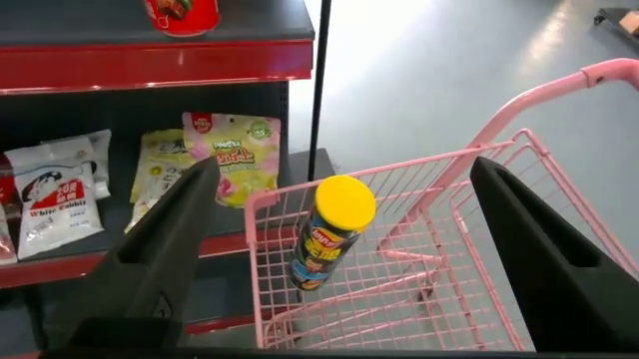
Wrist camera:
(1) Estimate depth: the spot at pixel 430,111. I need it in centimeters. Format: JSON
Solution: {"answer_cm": 167}
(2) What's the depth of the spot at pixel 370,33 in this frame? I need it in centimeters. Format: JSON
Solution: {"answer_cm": 197}
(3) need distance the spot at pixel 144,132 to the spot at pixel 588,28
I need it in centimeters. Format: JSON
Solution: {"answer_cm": 287}
